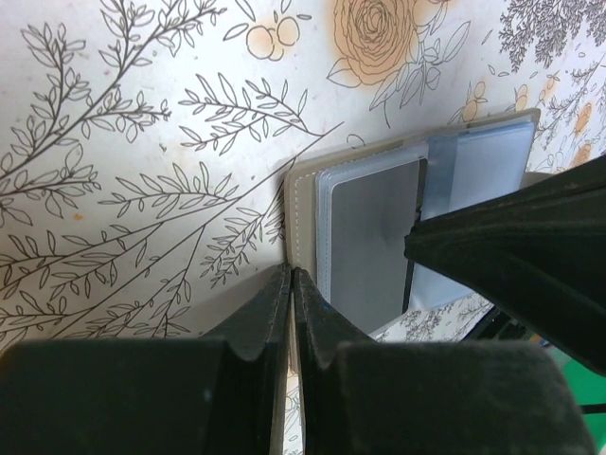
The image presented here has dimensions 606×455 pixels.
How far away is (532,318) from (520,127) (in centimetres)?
10.6

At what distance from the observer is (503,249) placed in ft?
0.415

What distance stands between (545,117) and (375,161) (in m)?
0.154

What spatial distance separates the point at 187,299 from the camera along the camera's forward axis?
0.131 meters

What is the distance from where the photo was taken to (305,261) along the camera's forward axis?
0.490 ft

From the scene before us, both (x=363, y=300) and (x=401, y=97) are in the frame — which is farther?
(x=363, y=300)

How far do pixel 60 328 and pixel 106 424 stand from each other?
98 mm

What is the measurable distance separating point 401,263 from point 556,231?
0.081 meters

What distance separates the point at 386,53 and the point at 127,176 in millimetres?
103

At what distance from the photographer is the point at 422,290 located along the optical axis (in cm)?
20.8

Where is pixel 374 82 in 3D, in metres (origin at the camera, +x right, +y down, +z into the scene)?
(0.030, -0.057, 0.142)

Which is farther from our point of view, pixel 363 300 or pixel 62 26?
pixel 363 300

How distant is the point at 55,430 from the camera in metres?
0.029

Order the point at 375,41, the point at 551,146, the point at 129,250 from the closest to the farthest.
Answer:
the point at 129,250
the point at 375,41
the point at 551,146

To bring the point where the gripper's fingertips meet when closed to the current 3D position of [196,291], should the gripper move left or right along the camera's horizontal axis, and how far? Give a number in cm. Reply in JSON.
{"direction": "left", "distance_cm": 3.3}

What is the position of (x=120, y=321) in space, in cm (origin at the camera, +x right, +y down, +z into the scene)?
(-5.7, 2.9, 11.9)

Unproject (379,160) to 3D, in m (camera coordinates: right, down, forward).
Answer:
(0.033, -0.028, 0.148)

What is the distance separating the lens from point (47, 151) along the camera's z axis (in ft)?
0.300

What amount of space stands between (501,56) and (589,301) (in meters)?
0.125

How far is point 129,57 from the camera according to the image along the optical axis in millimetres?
94

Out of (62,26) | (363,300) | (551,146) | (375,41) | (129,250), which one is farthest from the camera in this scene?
(551,146)

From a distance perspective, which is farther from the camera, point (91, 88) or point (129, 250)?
point (129, 250)

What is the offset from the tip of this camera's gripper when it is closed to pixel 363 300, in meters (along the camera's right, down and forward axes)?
(0.034, 0.016, 0.029)

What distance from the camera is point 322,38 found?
122 mm

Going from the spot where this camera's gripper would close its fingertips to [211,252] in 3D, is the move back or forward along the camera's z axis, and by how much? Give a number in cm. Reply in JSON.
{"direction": "back", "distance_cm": 2.0}

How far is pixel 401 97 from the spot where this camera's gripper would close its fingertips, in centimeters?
8.6

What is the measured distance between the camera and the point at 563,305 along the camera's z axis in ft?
0.405
